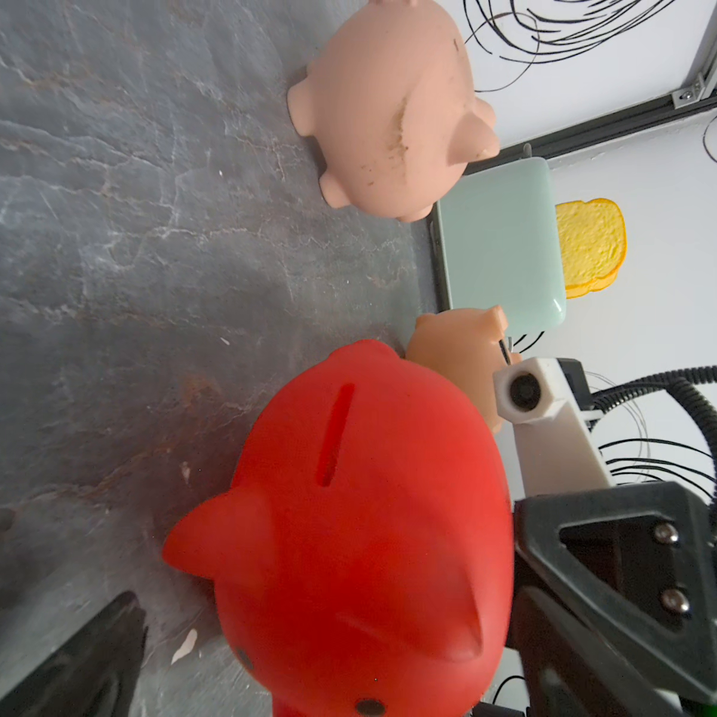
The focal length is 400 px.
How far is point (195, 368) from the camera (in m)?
0.153
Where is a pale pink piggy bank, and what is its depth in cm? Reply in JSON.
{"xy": [397, 118], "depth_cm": 22.2}
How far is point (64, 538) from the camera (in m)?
0.105
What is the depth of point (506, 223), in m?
0.544
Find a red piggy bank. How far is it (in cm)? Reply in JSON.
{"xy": [352, 546], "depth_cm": 8.8}
